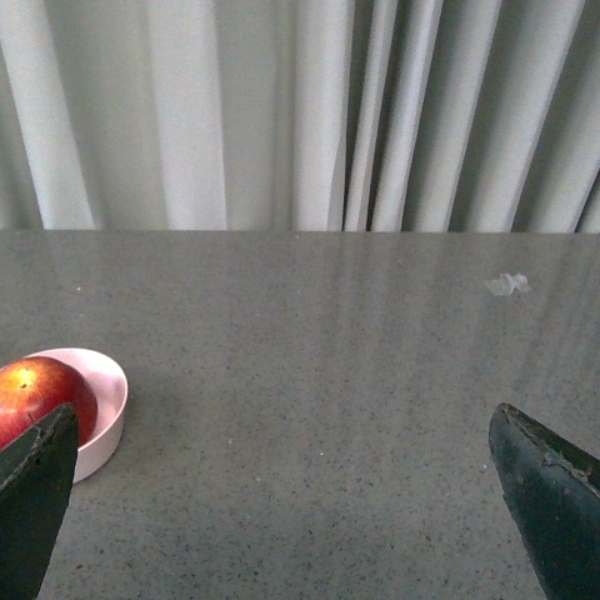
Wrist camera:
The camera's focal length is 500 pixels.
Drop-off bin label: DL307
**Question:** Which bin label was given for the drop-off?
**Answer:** The drop-off bin label is DL307.

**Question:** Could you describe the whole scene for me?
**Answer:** A red apple sits in a pale pink bowl at the left, on a mostly empty speckled grey surface. A small, crumpled, translucent scrap lies toward the back right, and light grey curtains hang behind. Two dark gripper fingers reach in from the lower left and right edges.

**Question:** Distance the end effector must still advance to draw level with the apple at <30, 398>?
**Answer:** 17.9 cm

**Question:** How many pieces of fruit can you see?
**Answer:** Just one

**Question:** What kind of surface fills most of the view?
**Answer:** A speckled grey surface

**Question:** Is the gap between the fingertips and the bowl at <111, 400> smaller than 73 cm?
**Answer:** yes

